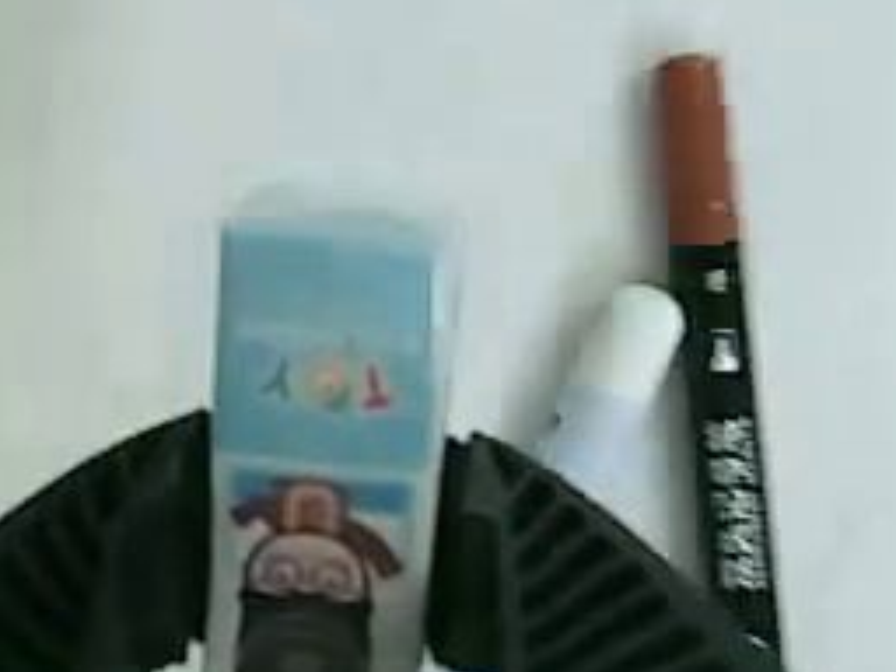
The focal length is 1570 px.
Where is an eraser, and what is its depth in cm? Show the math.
Location: (337, 302)
Edges: (211, 604), (421, 616)
Span in pixels = √((421 − 211)² + (616 − 604)²) = 210 px
Actual span ≈ 1.7 cm
Depth = focal length × actual span / span in pixels = 1570 × 1.7 / 210 = 12.7 cm
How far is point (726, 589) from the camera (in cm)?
21.7
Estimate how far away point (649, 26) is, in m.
0.215
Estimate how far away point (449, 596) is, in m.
0.130
